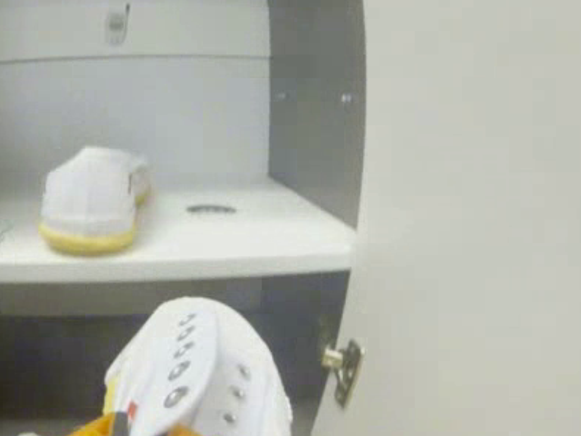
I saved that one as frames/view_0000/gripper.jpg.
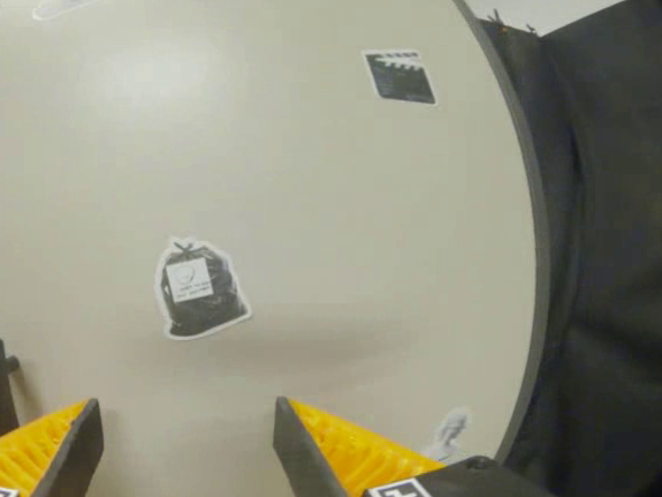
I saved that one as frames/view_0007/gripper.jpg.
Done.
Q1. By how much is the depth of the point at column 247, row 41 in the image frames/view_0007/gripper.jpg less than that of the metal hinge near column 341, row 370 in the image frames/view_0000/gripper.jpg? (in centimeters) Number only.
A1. 16.6

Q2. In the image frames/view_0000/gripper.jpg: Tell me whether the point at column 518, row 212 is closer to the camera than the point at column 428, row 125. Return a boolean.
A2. true

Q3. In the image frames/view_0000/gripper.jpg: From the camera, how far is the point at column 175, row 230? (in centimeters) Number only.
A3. 34.5

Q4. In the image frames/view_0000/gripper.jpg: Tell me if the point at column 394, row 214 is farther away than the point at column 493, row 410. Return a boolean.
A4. true

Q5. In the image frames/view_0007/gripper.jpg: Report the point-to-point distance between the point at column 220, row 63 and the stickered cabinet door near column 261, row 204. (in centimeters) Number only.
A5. 8.6

